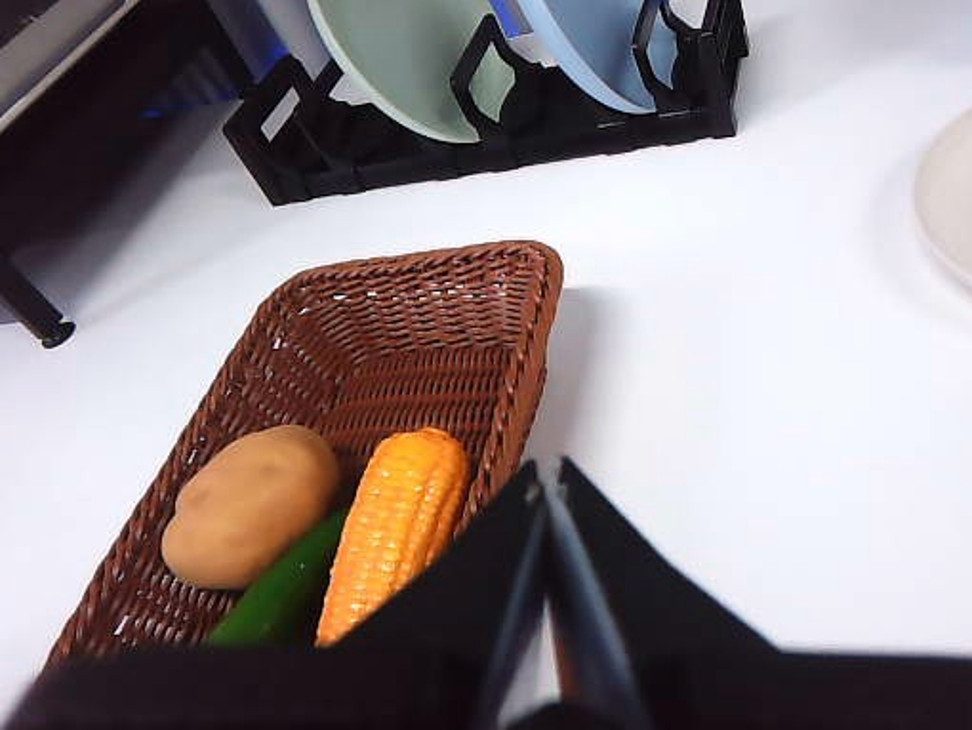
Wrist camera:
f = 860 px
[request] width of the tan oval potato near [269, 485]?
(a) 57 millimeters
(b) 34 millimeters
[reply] (a)
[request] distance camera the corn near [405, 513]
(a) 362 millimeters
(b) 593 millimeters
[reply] (a)
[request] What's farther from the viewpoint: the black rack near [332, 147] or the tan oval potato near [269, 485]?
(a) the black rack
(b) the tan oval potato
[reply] (a)
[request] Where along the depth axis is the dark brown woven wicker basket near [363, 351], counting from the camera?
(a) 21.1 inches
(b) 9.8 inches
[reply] (a)
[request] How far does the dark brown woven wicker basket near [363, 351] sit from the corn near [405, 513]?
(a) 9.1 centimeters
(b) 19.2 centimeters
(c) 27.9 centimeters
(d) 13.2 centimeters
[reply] (b)
